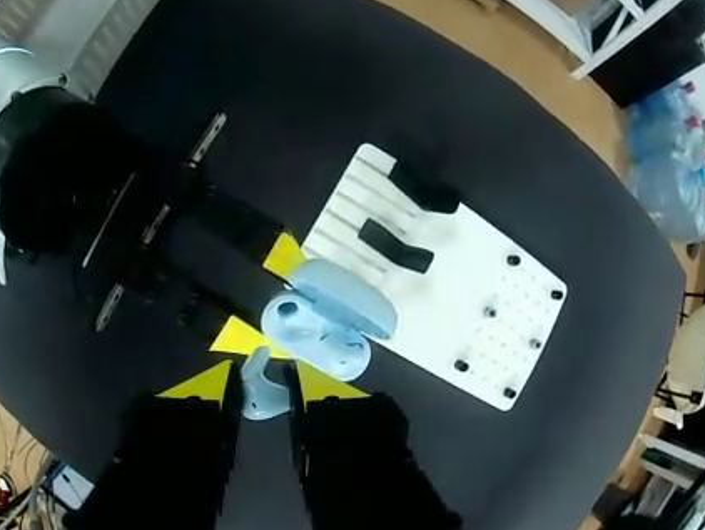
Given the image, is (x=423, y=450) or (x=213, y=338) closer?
(x=213, y=338)

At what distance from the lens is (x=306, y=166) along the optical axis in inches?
12.73

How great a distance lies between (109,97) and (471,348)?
471 millimetres

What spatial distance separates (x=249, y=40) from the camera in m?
0.31

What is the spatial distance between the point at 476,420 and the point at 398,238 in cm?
22.8

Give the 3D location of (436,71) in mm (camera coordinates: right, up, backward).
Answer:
(106, 214, -351)

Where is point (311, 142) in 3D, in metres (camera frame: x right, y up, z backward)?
(-0.037, 0.117, -0.324)

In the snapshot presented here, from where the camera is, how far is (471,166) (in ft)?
1.17

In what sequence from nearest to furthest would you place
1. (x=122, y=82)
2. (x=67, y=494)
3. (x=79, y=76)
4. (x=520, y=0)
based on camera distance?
(x=79, y=76)
(x=122, y=82)
(x=67, y=494)
(x=520, y=0)

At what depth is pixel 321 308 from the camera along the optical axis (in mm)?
143

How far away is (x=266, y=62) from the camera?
317 mm

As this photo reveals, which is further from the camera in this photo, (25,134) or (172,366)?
(172,366)

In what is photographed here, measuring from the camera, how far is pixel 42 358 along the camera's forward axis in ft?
0.88

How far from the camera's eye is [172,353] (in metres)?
0.30

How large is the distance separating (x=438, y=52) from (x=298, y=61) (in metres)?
0.17

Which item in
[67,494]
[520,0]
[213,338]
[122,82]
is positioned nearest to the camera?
[213,338]

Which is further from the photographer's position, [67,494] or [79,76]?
[67,494]

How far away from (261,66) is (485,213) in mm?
281

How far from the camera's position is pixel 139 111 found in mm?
292

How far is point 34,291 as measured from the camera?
0.27 m

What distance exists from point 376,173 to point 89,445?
16.97 inches

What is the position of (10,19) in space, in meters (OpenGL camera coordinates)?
(-0.435, 0.331, -0.208)

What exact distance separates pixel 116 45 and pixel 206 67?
0.12m
